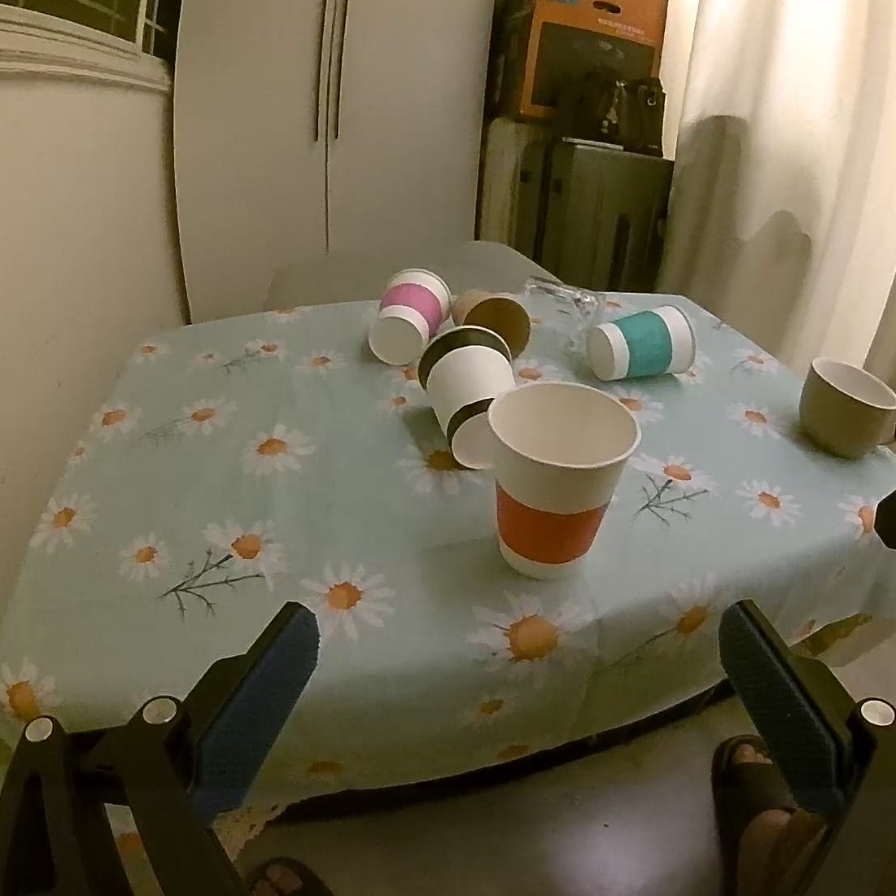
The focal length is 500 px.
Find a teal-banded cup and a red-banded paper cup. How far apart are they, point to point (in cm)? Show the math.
Teal-banded cup: at (642, 343), depth ~ 44.7 cm
Red-banded paper cup: at (557, 485), depth ~ 22.3 cm
Difference across the image ~ 15.6 cm
Depth difference = 44.7 - 22.3 = 22.4 cm
Distance = sqrt(difference across the image**2 + depth difference**2) = sqrt(15.6**2 + 22.4**2) = 27.3 cm
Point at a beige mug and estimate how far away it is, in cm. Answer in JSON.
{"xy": [845, 408], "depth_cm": 37.9}
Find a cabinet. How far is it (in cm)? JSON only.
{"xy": [325, 111], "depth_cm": 115.3}
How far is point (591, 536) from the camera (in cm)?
26.5
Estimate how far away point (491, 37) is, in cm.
116.0
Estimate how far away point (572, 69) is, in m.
1.08
